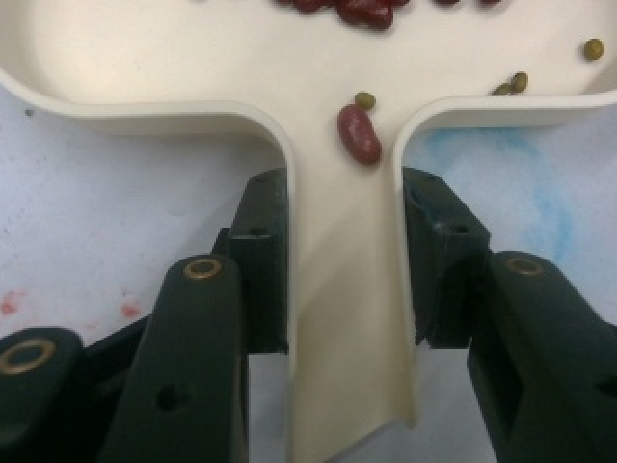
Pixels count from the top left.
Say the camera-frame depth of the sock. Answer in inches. I'd need a view that shows the sock, and this one doesn't.
